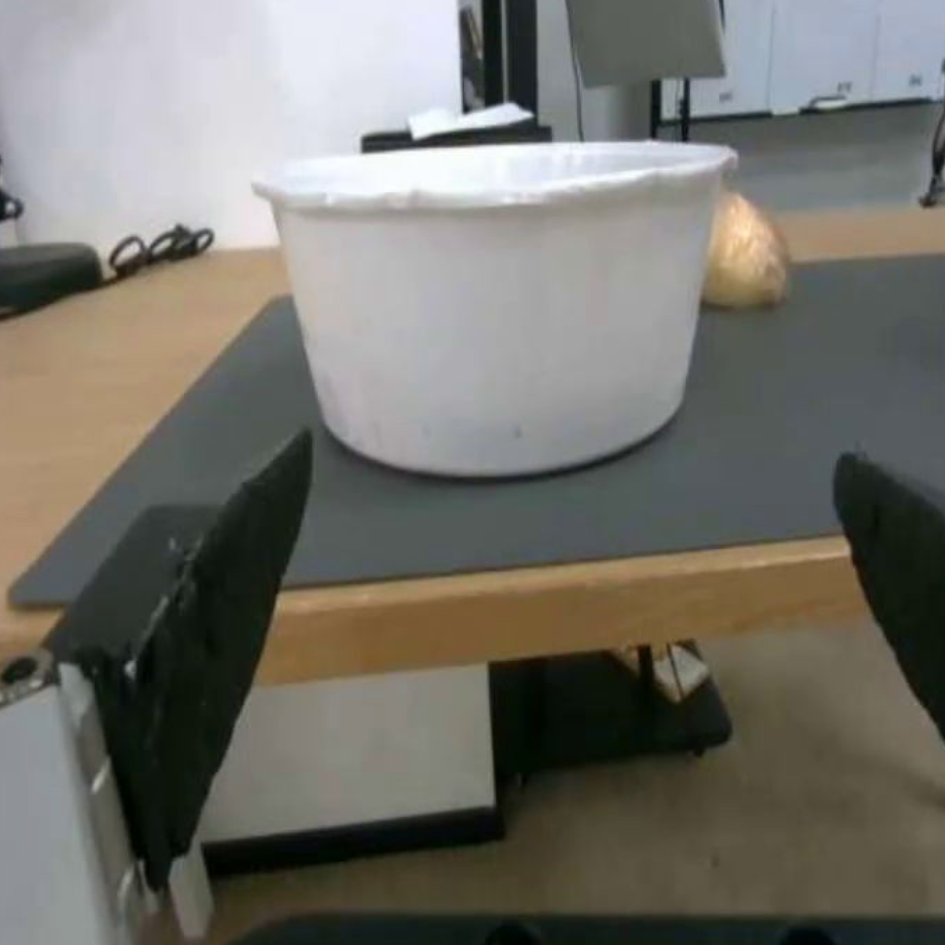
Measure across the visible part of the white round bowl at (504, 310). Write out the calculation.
Physical size: about 17.9 cm
Edges: (299, 321), (700, 300)
Apparent size = sqrt((700 - 299)^2 + (321 - 300)^2) = 402 px
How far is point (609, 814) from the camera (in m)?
1.17
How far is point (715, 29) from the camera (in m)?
1.71
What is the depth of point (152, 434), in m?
0.36
